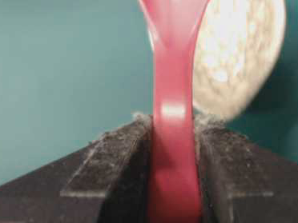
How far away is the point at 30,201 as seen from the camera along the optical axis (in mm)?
87

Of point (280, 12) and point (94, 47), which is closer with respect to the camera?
point (280, 12)

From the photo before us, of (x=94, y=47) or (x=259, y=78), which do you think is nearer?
(x=259, y=78)

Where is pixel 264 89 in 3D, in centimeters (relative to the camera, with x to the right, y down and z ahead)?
(5.5, -1.1, 24.5)

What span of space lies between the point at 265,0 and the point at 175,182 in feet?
0.383

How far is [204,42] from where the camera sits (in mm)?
252

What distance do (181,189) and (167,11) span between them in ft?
0.187

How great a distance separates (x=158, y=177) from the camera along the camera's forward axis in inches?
5.99

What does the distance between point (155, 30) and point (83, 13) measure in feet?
0.460

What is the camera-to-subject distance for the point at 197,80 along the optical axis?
0.232 metres

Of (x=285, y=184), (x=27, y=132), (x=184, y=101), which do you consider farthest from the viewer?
(x=27, y=132)

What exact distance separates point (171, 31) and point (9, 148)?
131 millimetres

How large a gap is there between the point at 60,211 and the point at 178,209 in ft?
0.227

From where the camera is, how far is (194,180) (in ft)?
0.493

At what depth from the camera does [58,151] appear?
10.00 inches

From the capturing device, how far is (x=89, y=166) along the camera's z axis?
0.106 meters

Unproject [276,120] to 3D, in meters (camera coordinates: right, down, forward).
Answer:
(0.058, 0.004, 0.235)

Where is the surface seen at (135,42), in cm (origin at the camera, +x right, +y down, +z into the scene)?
(-0.7, -3.7, 27.7)

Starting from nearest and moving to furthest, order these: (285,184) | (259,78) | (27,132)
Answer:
(285,184) → (259,78) → (27,132)

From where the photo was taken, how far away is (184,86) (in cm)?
15.9

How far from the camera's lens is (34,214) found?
8.3cm

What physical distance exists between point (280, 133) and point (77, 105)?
0.102 meters
